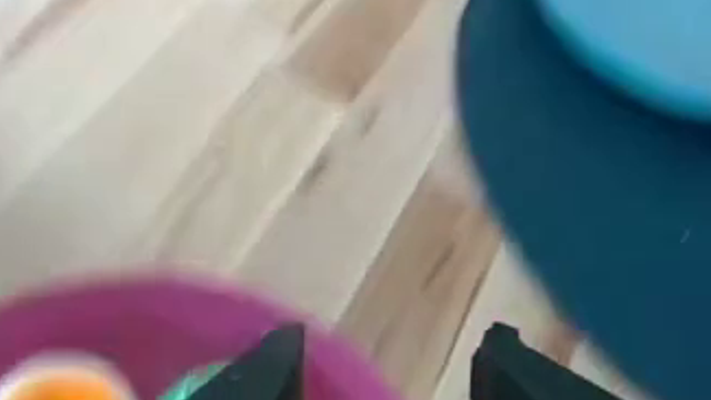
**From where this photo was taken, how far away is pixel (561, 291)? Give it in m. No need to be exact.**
0.30 m

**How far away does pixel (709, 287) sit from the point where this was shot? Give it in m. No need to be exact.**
0.32 m

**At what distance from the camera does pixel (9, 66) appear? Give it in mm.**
310 mm

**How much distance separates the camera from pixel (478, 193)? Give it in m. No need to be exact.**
0.32 m

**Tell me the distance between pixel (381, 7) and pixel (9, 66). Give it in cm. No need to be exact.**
18 cm

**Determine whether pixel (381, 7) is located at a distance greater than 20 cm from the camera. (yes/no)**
yes

